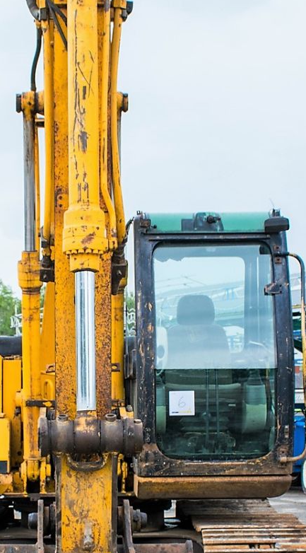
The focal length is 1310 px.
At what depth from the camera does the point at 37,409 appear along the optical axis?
8.43 m

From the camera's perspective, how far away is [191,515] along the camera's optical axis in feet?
30.6

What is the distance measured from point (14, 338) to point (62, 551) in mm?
6068

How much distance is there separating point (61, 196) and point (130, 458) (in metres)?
1.53

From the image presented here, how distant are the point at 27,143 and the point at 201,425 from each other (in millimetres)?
2176

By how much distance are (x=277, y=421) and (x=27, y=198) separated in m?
2.21

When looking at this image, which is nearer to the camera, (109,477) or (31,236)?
(109,477)

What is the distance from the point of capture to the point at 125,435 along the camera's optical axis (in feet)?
17.6

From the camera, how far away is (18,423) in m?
9.07

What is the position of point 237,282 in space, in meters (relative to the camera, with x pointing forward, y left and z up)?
(8.77, -0.56, -0.04)

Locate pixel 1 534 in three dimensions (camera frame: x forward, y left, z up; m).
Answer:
(8.86, 1.01, -1.71)

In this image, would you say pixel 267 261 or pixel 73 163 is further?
pixel 267 261

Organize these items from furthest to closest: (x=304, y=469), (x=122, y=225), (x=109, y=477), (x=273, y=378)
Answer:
(x=304, y=469), (x=273, y=378), (x=122, y=225), (x=109, y=477)

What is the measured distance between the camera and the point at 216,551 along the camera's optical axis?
833 cm

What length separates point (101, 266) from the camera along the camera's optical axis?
5.66 m

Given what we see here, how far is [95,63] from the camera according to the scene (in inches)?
227

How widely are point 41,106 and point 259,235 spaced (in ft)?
5.63

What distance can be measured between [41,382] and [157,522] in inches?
63.2

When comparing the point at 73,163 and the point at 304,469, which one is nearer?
the point at 73,163

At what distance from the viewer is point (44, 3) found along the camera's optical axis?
24.5 feet

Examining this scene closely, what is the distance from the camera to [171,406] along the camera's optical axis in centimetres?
864

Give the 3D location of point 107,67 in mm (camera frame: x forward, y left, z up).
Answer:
(6286, 221, 1006)

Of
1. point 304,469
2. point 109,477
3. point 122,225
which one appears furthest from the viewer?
point 304,469
